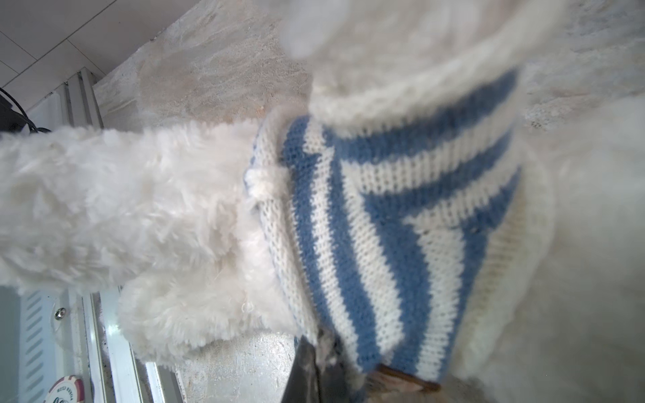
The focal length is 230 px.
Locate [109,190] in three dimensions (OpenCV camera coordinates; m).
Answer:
(-0.084, -0.010, 0.095)

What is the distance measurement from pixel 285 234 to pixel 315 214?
0.01 meters

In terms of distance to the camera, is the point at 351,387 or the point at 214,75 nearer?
the point at 351,387

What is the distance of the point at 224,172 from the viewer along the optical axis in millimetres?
94

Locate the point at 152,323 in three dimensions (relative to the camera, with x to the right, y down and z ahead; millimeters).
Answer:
(-82, 51, 117)

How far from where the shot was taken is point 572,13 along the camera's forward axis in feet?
0.64

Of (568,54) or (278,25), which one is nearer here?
(568,54)

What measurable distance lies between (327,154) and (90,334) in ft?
0.89

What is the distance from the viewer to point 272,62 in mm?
281

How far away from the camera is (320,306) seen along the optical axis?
0.07 metres

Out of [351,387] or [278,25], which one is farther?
[278,25]

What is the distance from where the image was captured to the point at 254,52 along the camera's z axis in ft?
0.98

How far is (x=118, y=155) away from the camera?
0.336 feet

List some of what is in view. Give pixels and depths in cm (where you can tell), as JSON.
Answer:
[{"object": "bare furry legs", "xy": [122, 202], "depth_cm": 9.4}, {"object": "blue-and-white striped shirt", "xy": [384, 227], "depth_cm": 6.4}, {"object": "brown badge", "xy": [401, 378]}]

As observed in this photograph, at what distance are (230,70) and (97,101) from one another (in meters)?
0.25

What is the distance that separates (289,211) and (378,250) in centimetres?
3.0

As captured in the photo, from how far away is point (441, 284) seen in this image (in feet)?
0.22

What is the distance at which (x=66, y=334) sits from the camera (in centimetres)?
20.8
